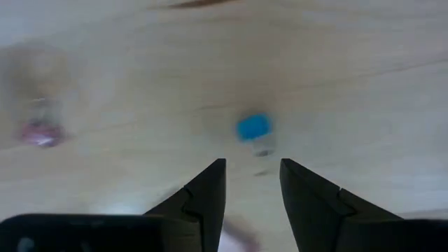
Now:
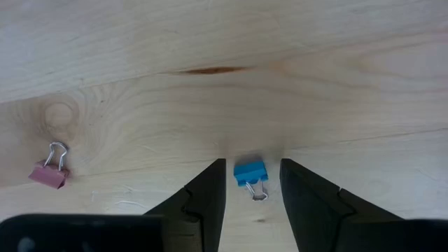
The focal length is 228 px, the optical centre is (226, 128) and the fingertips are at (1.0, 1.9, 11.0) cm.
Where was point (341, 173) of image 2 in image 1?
[349, 115]
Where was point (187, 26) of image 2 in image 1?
out of view
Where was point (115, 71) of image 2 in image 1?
[99, 9]
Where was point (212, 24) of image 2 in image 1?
out of view
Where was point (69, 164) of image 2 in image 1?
[58, 121]
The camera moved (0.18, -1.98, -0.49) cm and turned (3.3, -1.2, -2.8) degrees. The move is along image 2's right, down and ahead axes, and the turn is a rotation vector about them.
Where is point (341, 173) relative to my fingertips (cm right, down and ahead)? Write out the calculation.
Same point in image 1: (349, 115)
Lens distortion: small
Without the rotation = (349, 115) rotated by (-3.3, 1.2, 2.8) degrees = (355, 134)
Shift in y = 134 - 173 = -39 px
Pixels from centre = 134 - 128 = 6 px
Depth = (focal length · move down - pixels from centre · move ahead) / shift = (228 · (-1.98) - 6 · (-0.49)) / (-39) = (-451.44 - (-2.94)) / (-39) = -448.5 / (-39) = 11.5 cm
Right of the camera = (x - centre x) · depth / focal length = (341 - 226) · 11.5 / 228 = 5.8 cm
Down from the camera = (y - centre y) · depth / focal length = (173 - 128) · 11.5 / 228 = 2.3 cm
Offset = (right, down, depth) - fingertips = (5.8, 2.3, 11.5) - (1.0, 1.9, 11.0) = (4.8, 0.4, 0.5) cm
Between the fingers? maybe
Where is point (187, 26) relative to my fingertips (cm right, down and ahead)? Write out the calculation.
Same point in image 1: out of view, so can't triangulate
Depth ≈ 9.0 cm
Right of the camera = (x - centre x) · depth / focal length = (187 - 226) · 9.0 / 228 = -1.5 cm
Down from the camera = (y - centre y) · depth / focal length = (26 - 128) · 9.0 / 228 = -4.0 cm
Offset = (right, down, depth) - fingertips = (-1.5, -4.0, 9.0) - (1.0, 1.9, 11.0) = (-2.5, -5.9, -2.0) cm
Between the fingers? no
